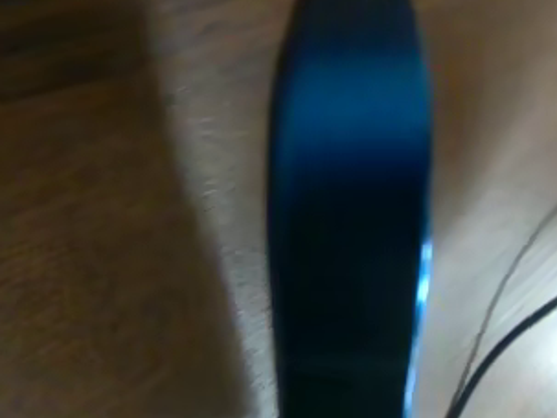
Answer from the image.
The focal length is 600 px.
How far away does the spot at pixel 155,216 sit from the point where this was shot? Approximately 12.6cm.
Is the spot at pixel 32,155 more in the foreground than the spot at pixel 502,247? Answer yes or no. Yes.
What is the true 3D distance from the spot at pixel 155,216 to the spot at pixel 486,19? Approximately 12.3cm.
